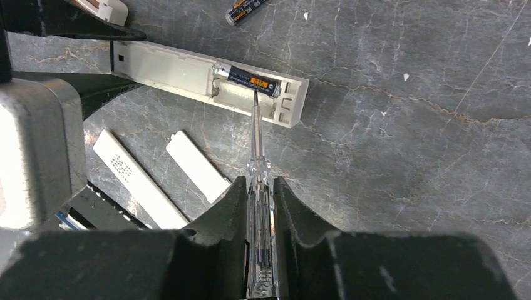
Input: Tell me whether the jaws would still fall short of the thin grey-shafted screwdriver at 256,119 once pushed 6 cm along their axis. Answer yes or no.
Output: No.
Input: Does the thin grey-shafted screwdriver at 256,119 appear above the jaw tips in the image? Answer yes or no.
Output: Yes.
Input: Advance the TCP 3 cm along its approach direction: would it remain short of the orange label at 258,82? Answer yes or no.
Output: Yes.
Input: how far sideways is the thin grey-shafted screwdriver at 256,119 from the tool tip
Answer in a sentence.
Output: The sideways correction needed to align the end effector with the thin grey-shafted screwdriver at 256,119 is 0.3 cm to the left.
